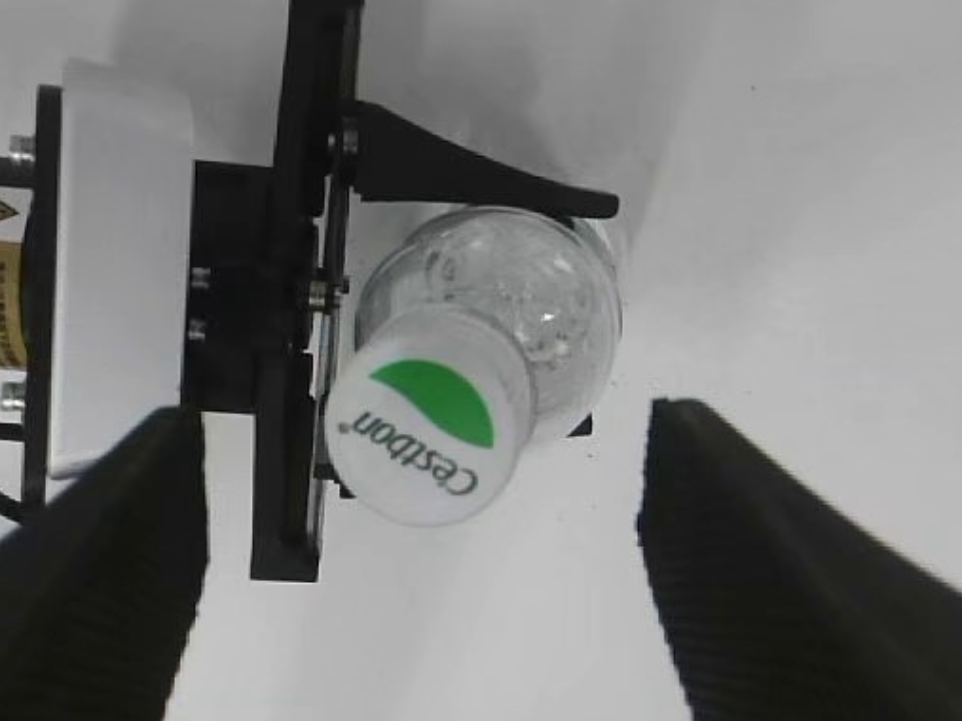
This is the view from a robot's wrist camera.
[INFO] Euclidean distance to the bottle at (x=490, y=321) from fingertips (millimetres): 33
